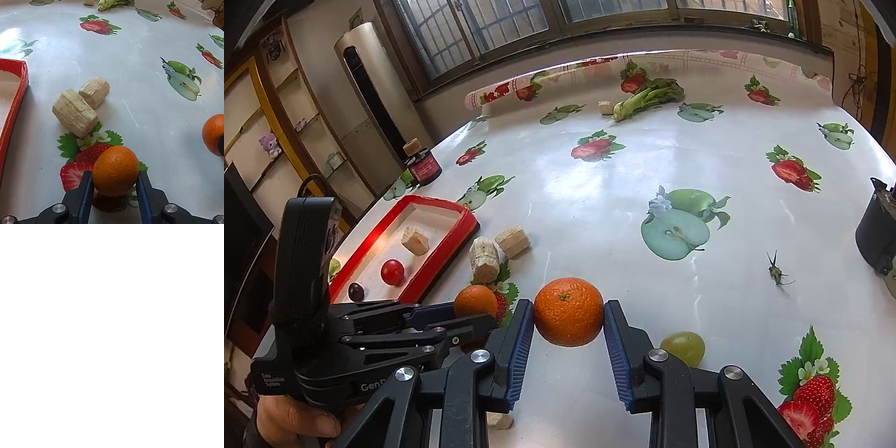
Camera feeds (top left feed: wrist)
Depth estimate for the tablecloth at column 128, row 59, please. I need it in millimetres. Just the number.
241
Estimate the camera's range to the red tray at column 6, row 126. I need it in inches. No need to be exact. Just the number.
4
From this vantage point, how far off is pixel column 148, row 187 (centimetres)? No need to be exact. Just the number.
9
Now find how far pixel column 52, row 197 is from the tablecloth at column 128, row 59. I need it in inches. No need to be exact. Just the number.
8
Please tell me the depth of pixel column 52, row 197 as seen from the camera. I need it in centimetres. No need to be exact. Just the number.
11
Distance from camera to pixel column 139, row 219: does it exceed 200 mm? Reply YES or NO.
NO
